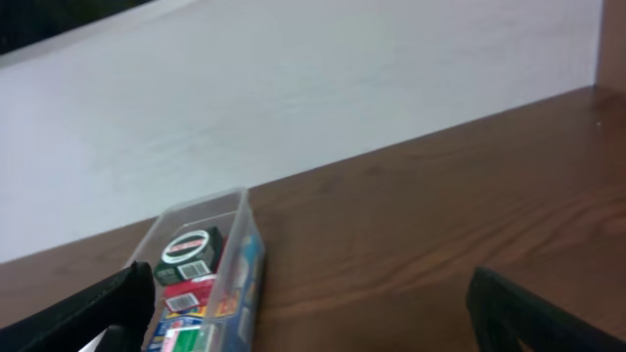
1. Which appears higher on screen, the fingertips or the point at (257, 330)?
In the photo, the fingertips appear higher than the point at (257, 330).
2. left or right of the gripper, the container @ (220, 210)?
Going by the photo, left.
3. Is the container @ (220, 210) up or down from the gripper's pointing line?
Shift down.
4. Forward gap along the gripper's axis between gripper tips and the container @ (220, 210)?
Around 0.301 m forward.
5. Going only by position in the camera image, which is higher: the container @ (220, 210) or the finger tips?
In the camera image, the container @ (220, 210) appears higher than the finger tips.
